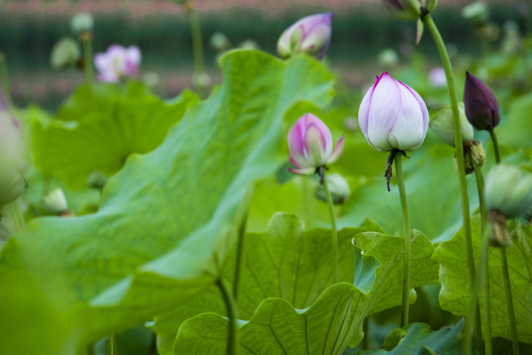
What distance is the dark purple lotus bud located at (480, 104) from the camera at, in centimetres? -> Depth: 86.3 cm.
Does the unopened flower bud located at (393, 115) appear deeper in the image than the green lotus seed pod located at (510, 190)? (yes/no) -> yes
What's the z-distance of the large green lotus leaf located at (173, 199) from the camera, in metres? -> 0.845 m, roughly.
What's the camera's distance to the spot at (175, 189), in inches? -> Roughly 33.5 in from the viewpoint.
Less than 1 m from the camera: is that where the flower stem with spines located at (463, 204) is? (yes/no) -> yes
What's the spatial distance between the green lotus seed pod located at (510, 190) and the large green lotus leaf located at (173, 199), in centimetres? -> My estimate is 37.0 cm.
